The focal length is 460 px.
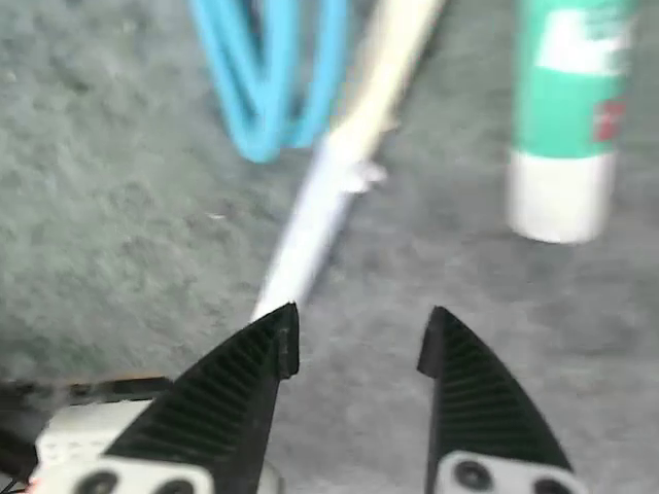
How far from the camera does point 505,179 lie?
4.96 inches

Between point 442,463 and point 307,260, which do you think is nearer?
point 442,463

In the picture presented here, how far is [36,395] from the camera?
19.8 centimetres

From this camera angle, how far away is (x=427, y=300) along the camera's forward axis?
0.150 metres

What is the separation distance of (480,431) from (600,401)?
10.7 cm

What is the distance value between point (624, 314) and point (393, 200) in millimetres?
82

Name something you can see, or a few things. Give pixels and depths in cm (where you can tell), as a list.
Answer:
- pen (310, 221): 13.1 cm
- strap (270, 81)
- glue stick (563, 112): 10.0 cm

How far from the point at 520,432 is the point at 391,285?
0.226 feet

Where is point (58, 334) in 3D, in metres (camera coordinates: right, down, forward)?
(-0.107, 0.033, 0.177)

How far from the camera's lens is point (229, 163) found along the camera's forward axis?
0.431ft

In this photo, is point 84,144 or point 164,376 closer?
point 84,144

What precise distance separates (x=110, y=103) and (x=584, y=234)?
0.128 meters

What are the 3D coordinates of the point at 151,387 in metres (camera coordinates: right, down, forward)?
(-0.075, 0.057, 0.188)

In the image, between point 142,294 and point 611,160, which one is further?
point 142,294

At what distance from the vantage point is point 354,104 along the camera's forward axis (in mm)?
114

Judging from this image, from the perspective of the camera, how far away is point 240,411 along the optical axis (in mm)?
92

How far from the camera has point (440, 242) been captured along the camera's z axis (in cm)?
13.8

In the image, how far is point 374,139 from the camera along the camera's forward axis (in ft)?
0.396
